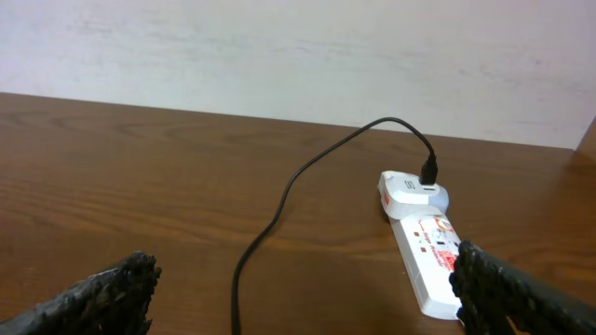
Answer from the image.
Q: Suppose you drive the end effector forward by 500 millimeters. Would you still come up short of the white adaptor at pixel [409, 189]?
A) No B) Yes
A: A
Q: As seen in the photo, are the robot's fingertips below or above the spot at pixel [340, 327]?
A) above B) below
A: A
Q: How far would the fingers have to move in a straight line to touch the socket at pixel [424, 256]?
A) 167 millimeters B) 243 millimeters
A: B
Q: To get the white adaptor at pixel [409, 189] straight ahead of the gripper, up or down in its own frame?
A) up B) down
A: B
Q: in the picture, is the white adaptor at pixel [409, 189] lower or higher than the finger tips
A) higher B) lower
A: A
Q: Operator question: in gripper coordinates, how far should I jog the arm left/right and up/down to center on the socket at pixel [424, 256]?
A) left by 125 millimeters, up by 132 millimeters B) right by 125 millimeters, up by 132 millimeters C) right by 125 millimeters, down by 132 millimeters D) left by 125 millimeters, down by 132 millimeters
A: C
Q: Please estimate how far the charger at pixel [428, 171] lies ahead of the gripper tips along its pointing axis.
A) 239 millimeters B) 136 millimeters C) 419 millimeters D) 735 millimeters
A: A
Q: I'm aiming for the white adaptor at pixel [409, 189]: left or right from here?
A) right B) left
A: A
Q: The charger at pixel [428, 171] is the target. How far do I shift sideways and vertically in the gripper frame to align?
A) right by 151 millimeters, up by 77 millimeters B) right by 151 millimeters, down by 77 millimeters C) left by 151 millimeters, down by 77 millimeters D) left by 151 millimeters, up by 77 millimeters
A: B
